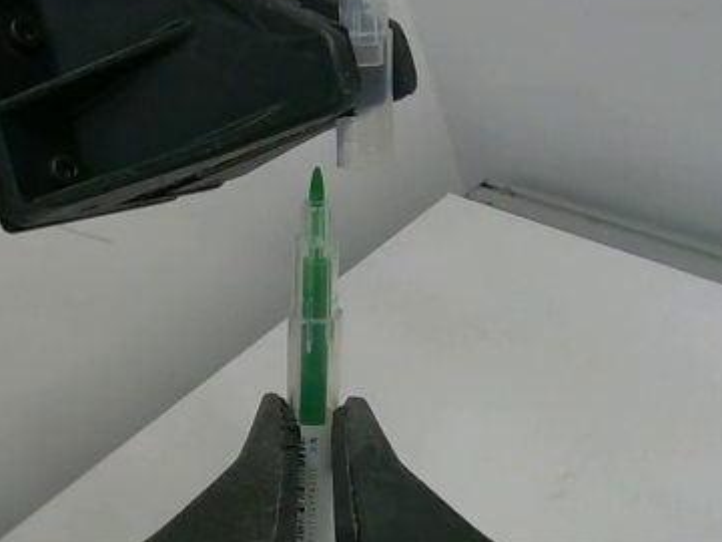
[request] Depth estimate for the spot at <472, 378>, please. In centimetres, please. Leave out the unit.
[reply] 63.9
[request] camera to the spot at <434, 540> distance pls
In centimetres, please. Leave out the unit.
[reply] 8.1
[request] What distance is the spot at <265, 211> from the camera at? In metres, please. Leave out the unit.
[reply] 0.851
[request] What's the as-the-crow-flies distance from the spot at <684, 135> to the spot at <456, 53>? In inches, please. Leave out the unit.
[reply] 10.8
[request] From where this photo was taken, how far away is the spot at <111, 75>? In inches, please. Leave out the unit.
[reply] 6.1
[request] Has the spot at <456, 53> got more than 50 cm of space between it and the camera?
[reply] yes
